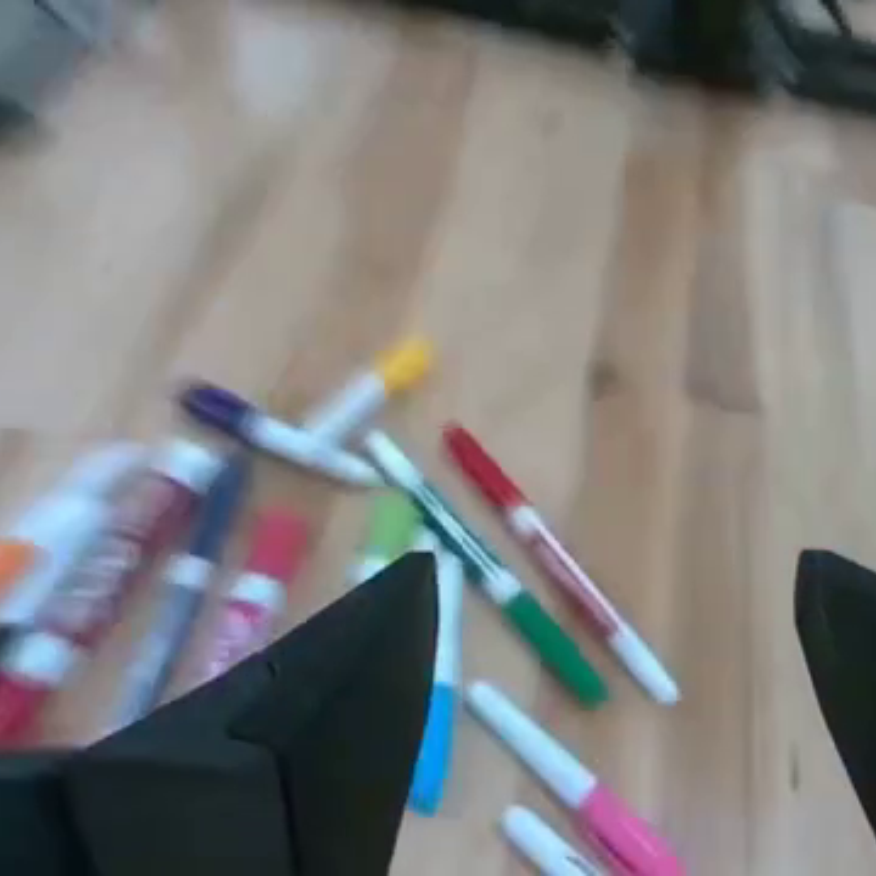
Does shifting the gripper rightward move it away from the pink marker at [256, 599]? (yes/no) yes
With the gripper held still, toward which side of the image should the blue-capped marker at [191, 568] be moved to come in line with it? right
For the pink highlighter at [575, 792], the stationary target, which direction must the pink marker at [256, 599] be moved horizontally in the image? right
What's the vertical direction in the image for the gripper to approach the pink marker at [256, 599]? down
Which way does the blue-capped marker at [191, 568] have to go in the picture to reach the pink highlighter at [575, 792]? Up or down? down
